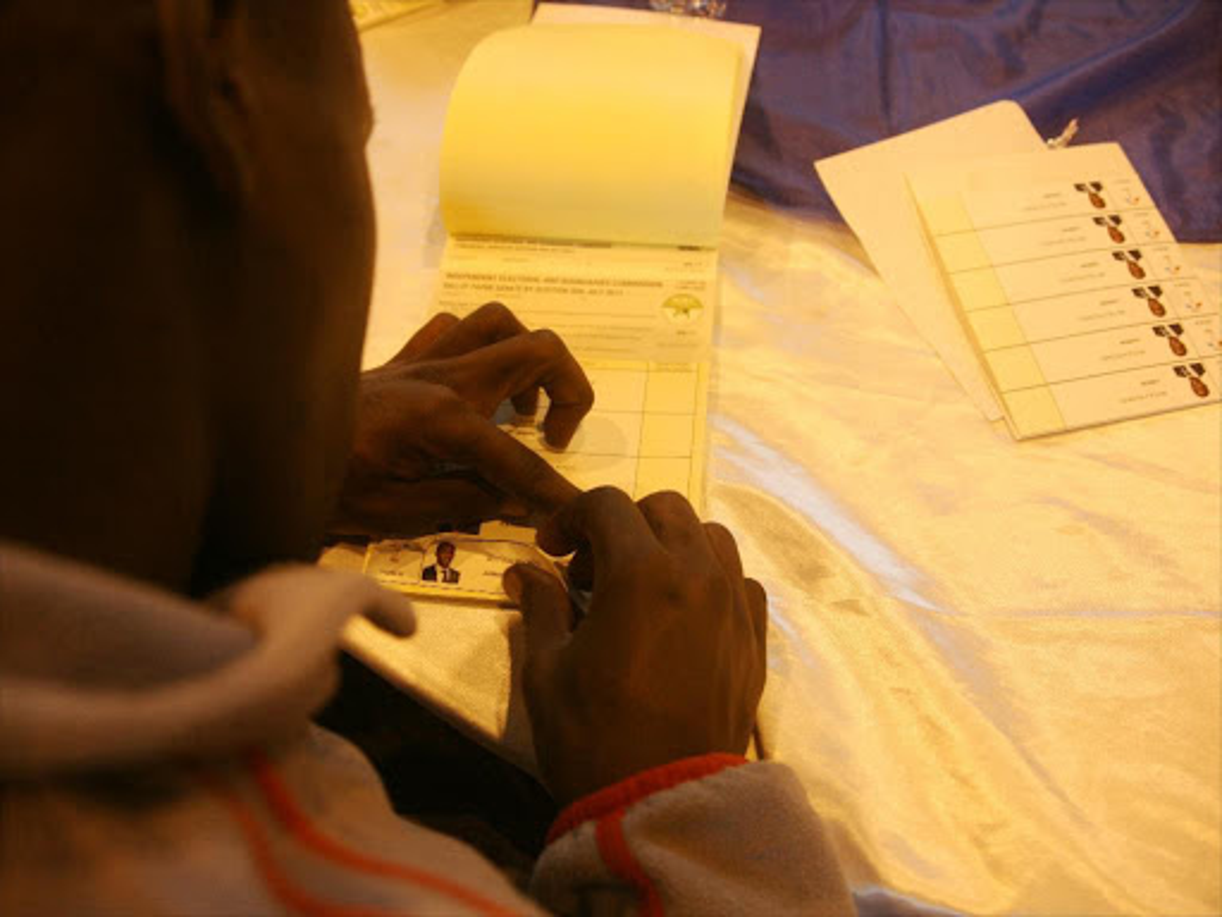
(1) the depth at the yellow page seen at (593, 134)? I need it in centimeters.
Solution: 84.2cm.
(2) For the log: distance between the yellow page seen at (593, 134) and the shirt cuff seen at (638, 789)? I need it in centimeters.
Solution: 37.2cm.
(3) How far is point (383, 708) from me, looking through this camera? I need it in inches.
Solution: 30.4in.
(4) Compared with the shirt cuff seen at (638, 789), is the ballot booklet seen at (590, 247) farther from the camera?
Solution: Yep.
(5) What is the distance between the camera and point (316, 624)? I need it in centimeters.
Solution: 51.2cm.
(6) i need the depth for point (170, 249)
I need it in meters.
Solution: 0.503m.
